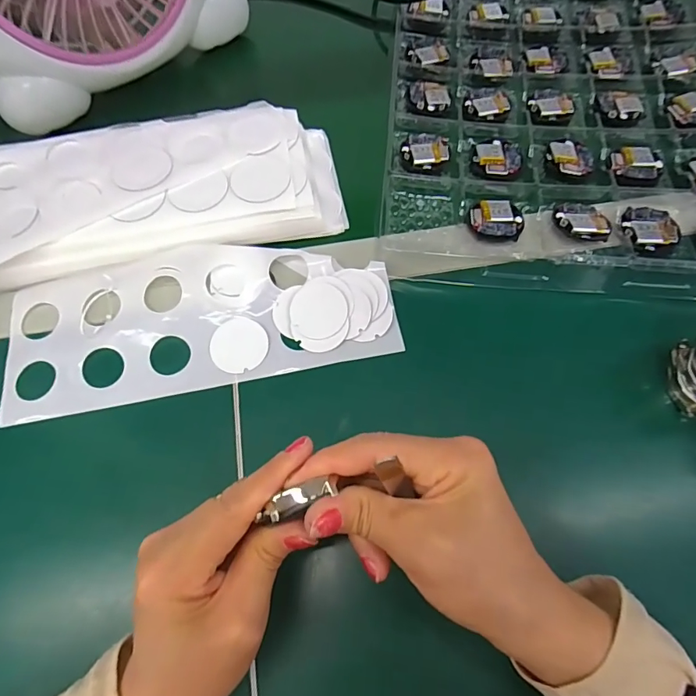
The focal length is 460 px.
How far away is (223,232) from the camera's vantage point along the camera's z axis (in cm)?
34.0

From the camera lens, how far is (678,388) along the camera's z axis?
0.300 meters

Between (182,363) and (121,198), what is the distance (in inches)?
5.23

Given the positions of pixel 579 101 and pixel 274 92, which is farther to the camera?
pixel 274 92

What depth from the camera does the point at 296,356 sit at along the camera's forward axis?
0.324 metres

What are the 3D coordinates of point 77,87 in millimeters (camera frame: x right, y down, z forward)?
(-244, -235, 416)

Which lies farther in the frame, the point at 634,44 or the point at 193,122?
the point at 634,44

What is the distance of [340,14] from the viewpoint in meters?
0.500

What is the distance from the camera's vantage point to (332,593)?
0.320m

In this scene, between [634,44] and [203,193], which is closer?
[203,193]

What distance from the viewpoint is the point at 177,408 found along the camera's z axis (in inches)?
22.54

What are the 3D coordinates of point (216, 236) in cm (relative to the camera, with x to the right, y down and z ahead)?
(-9.7, -8.3, 34.0)

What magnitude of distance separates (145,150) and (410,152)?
0.211 metres

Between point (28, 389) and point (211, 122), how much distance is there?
0.797ft

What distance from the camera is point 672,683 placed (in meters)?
0.182

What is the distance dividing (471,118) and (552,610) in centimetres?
38.4

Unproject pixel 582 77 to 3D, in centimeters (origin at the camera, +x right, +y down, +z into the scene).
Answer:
(21.6, -24.9, 42.5)

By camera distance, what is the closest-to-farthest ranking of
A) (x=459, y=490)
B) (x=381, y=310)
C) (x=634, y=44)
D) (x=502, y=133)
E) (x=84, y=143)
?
(x=459, y=490), (x=381, y=310), (x=84, y=143), (x=502, y=133), (x=634, y=44)

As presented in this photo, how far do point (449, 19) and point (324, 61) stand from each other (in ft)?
0.446

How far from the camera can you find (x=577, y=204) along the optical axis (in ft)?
1.190

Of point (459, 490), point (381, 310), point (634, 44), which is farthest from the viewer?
point (634, 44)

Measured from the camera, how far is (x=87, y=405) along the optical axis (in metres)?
0.311

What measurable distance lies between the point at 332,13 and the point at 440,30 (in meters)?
0.124
